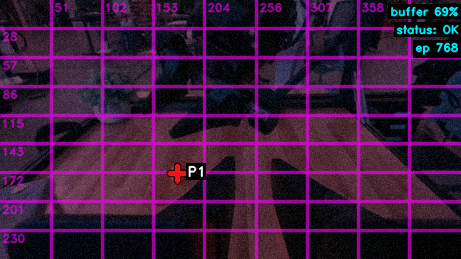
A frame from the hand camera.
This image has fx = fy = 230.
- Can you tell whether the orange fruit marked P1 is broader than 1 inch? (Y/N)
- Y.
